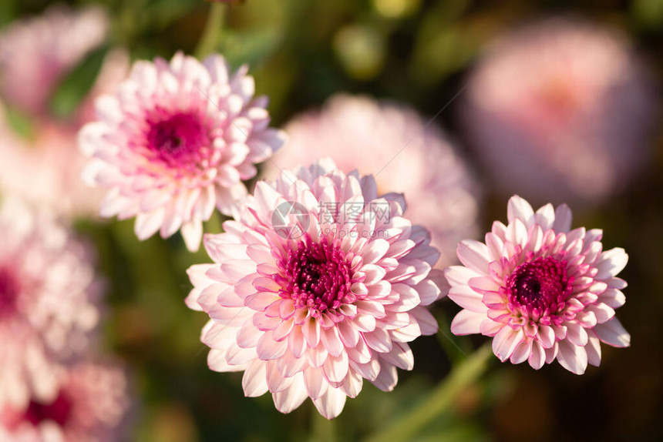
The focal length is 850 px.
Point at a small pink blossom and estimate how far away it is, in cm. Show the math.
Position in the image: (316, 289)
Opposite edges: (235, 370), (402, 197)
Apparent size = √((402 - 235)² + (370 - 197)²) = 240 px
Actual size ≈ 4.9 cm
Depth = focal length × actual size / apparent size = 850 × 4.9 / 240 = 17.4 cm
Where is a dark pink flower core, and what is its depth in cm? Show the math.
Position in the image: (316, 276)
Opposite edges: (287, 255), (352, 302)
Apparent size = √((352 - 287)² + (302 - 255)²) = 80 px
Actual size ≈ 1.6 cm
Depth = focal length × actual size / apparent size = 850 × 1.6 / 80 = 17.0 cm
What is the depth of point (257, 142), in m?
0.197
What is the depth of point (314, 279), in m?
0.175
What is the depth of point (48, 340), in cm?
24.8
